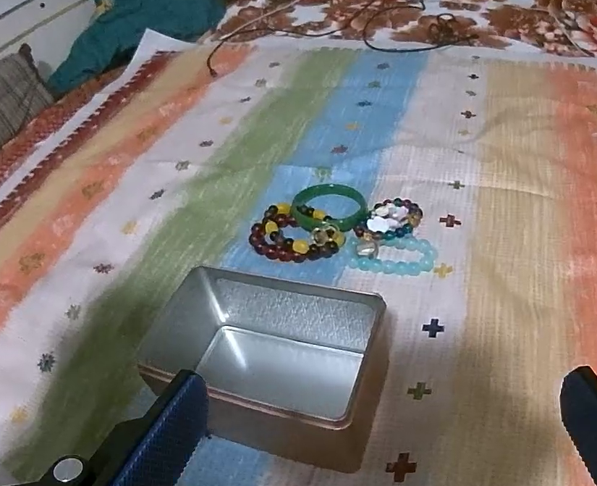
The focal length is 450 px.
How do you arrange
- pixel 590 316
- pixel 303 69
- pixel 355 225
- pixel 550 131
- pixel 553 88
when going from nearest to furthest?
pixel 590 316 → pixel 355 225 → pixel 550 131 → pixel 553 88 → pixel 303 69

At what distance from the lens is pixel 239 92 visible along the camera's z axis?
69.0cm

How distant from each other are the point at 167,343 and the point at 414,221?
24.1cm

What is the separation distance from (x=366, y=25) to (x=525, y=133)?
48.9 centimetres

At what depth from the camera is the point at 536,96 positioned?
0.54 m

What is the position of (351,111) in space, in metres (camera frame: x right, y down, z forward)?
(0.067, -0.179, 0.585)

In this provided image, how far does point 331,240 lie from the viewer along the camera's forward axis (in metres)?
0.41

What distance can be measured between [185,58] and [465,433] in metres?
0.87

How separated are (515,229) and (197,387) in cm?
34.8

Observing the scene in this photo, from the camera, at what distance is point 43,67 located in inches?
39.03

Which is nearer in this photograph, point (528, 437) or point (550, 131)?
point (528, 437)

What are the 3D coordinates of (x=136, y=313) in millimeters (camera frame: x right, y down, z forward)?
(-148, 61, 381)

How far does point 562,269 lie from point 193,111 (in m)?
0.57

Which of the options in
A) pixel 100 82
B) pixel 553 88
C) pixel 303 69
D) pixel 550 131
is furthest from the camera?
pixel 100 82

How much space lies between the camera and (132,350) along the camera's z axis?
0.35 metres

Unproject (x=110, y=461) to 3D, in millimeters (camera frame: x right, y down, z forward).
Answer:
(-40, 42, 77)

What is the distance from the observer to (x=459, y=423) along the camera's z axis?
255 mm

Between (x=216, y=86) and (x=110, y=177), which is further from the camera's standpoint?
(x=216, y=86)

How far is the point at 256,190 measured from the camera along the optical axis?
48.6 centimetres

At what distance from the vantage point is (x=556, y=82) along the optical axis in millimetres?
573

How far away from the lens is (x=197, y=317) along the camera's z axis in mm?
324

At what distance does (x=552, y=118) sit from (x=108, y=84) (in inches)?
33.67

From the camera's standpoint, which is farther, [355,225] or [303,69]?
[303,69]
